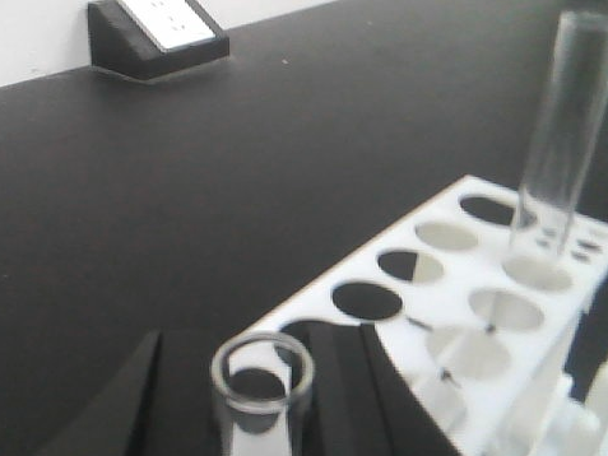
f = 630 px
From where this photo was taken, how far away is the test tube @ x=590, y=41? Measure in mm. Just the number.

183

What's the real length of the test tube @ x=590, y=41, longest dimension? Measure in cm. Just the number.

8.3

